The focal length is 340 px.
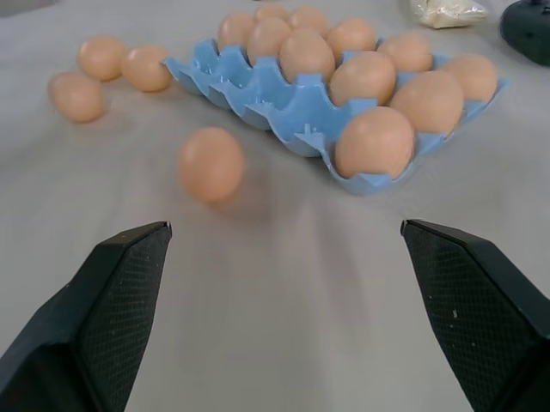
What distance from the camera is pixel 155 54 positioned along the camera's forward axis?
1.014ft

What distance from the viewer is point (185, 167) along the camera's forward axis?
194 mm

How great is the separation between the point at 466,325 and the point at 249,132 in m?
0.22

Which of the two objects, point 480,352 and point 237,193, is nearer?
point 480,352

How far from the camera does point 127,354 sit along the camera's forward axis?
7.0cm

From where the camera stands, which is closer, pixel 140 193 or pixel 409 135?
pixel 409 135

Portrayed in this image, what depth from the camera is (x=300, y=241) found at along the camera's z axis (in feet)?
0.60

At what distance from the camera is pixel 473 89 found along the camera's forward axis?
0.21m

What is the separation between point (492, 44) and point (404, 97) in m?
0.22

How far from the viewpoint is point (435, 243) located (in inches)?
3.33

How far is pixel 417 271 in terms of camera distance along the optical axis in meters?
0.10

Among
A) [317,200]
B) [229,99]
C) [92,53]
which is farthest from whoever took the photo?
[92,53]

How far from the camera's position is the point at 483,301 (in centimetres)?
6.6

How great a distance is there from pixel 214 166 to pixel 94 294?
0.445ft

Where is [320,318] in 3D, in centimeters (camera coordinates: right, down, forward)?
(2.3, 5.1, 15.0)

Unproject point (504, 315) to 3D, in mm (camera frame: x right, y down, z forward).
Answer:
(42, 20, 61)

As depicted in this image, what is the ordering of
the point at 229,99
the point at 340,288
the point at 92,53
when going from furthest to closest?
the point at 92,53
the point at 229,99
the point at 340,288

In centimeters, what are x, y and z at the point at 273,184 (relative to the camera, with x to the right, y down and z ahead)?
(0.2, -1.2, 21.7)

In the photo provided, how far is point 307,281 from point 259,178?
0.08 metres

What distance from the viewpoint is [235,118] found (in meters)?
0.28

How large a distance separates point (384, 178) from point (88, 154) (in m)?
0.22

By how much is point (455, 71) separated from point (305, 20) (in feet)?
0.47
